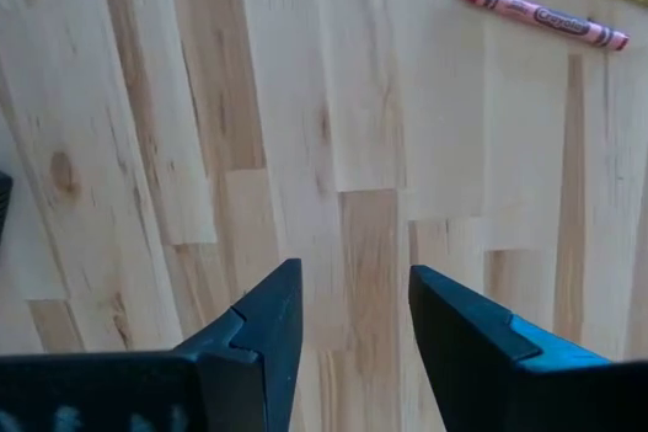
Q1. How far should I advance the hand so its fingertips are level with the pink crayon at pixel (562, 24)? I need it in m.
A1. Still 0.138 m.

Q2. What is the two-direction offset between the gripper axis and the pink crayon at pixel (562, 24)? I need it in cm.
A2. It's 11.4 cm to the right and 7.5 cm up.

